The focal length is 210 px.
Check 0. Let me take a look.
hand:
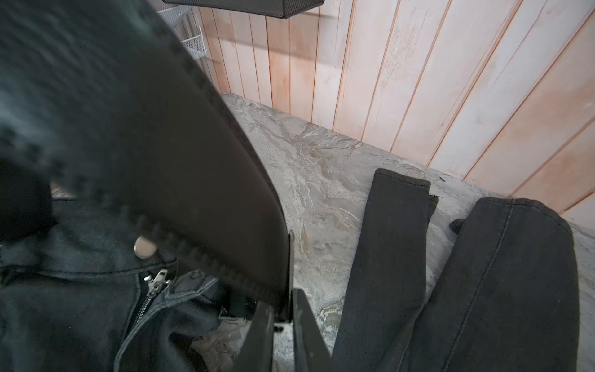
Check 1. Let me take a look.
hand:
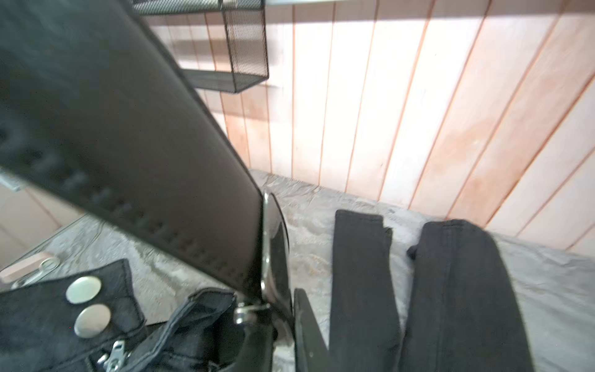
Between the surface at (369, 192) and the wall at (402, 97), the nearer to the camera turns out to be the wall at (402, 97).
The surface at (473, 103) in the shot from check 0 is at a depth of 34.1cm.
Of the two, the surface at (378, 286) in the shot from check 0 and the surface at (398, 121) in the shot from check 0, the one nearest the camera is the surface at (378, 286) in the shot from check 0.
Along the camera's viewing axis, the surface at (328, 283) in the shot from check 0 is 31.2cm out.
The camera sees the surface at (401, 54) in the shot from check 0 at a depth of 36.7cm.
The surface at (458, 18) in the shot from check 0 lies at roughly 30.0cm from the camera.
